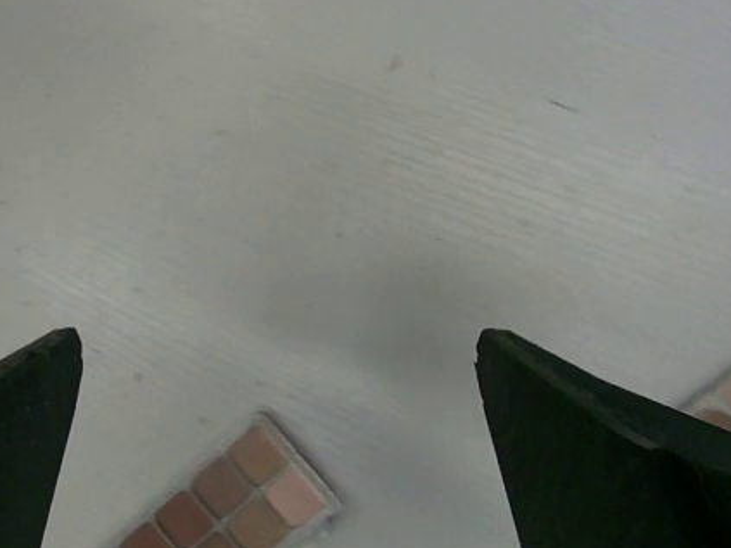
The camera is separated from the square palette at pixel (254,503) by 26.5 cm.
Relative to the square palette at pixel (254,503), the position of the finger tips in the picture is higher.
